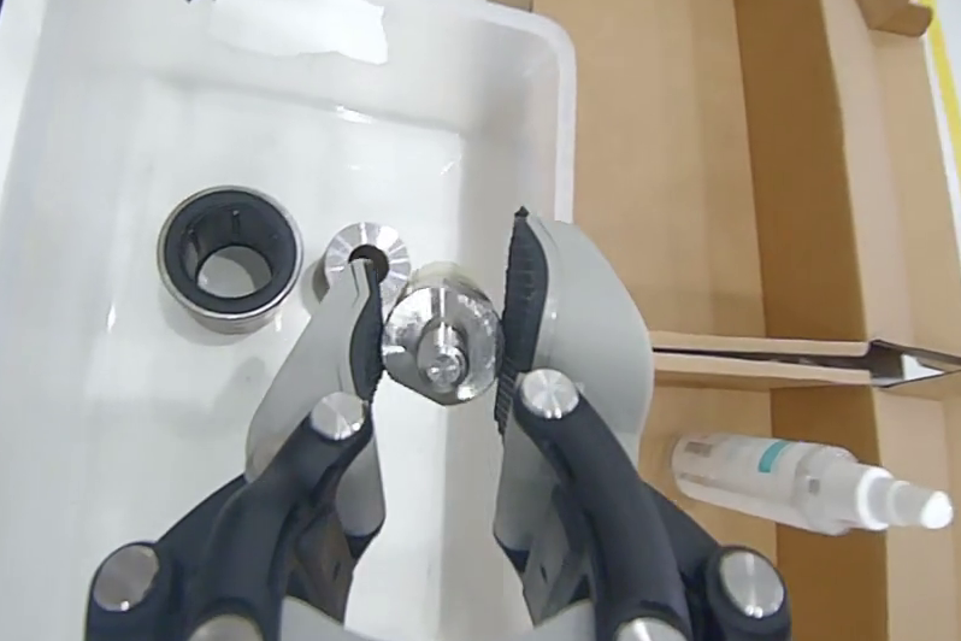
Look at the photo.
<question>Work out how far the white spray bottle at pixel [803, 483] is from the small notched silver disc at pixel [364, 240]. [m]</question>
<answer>They're about 0.227 metres apart.</answer>
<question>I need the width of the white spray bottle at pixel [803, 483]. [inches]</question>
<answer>It's about 1.6 inches across.</answer>
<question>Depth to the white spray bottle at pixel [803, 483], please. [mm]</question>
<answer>I'd estimate 255 millimetres.</answer>
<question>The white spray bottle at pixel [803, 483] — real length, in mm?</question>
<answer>136 millimetres or so.</answer>
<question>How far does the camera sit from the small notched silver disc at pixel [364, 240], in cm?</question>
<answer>Maybe 25.3 centimetres.</answer>
